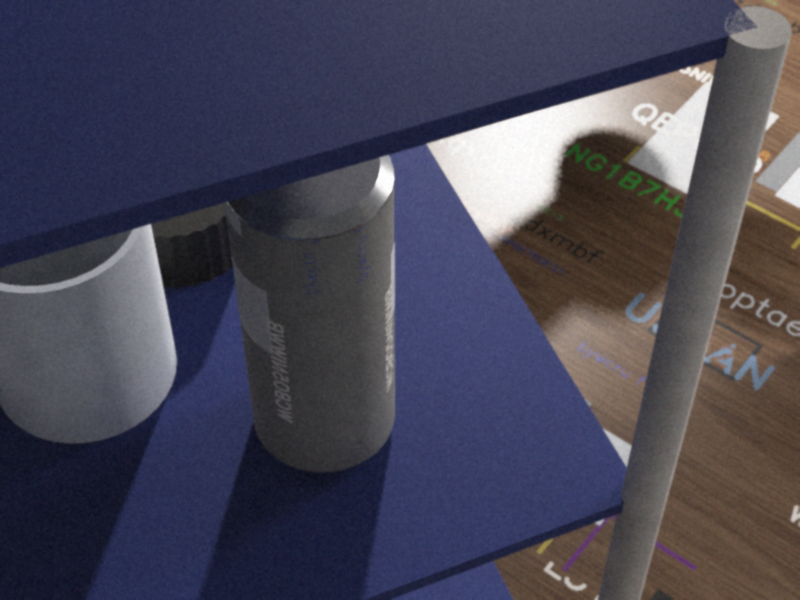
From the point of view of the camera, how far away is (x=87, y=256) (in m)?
0.550

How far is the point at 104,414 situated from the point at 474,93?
0.242 m

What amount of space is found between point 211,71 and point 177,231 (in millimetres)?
223

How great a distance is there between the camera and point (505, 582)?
0.741m

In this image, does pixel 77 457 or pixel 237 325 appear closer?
pixel 77 457

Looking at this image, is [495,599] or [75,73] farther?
[495,599]

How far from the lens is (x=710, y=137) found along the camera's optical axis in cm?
37.4

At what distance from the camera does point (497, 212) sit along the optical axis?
2.995 ft

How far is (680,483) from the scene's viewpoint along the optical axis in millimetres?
780

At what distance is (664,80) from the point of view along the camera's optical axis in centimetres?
99.5

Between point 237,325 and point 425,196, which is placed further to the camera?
point 425,196

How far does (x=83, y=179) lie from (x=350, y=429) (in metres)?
0.204

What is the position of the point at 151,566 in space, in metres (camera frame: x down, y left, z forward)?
(0.093, 0.087, 0.497)

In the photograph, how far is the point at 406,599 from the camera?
0.727 m

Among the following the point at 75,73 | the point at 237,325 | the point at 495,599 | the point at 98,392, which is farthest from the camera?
the point at 495,599

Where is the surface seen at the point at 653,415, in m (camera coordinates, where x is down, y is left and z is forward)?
(0.038, -0.083, 0.467)

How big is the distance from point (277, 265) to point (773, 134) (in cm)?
61.0

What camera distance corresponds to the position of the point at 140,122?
0.329 meters

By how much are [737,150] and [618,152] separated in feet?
1.909

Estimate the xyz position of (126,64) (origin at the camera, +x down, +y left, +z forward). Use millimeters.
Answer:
(-57, 66, 343)

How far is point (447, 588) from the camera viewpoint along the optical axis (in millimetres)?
731

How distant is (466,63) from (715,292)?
0.397ft

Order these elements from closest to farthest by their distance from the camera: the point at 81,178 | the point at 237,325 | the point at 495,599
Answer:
1. the point at 81,178
2. the point at 237,325
3. the point at 495,599
